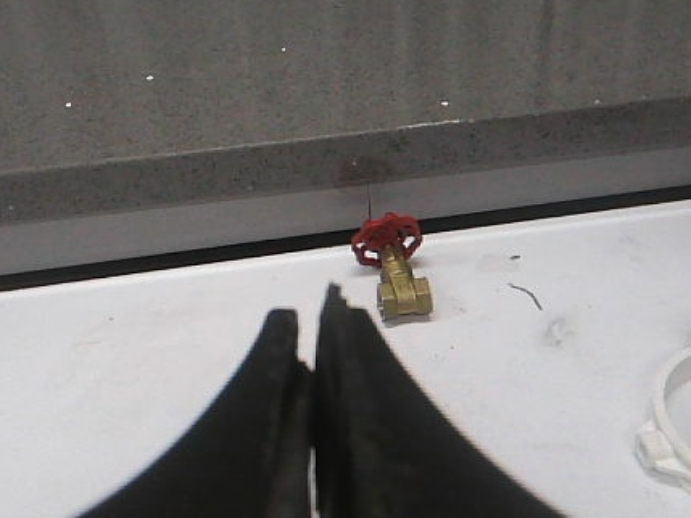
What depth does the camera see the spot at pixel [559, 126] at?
0.583 metres.
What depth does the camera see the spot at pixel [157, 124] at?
0.591 metres.
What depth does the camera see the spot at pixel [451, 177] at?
0.604 metres.
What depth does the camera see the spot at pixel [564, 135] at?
0.588 metres.
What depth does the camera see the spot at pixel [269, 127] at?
0.579 metres.
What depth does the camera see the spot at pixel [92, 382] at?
0.503 metres.
